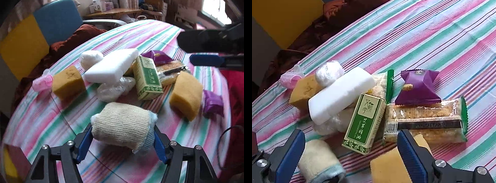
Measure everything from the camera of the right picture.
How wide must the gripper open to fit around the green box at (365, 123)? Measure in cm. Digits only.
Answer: 3.5
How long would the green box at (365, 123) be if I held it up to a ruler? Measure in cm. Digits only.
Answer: 7.0
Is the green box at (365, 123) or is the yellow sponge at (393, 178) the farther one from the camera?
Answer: green box
